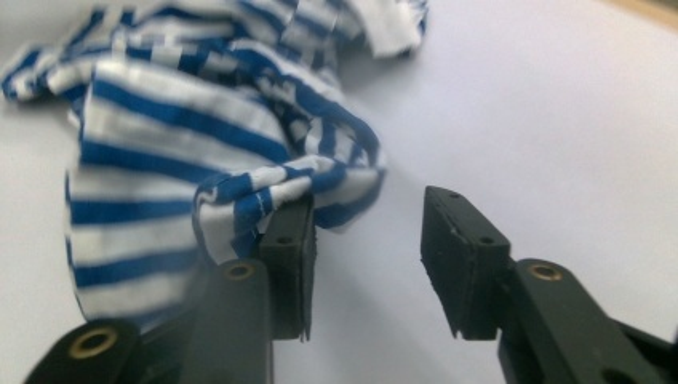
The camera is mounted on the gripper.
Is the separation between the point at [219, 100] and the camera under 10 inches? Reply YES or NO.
YES
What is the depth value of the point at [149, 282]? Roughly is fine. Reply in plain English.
Its depth is about 4 inches.
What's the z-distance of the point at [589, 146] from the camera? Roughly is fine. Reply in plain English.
Estimated at 8 inches.
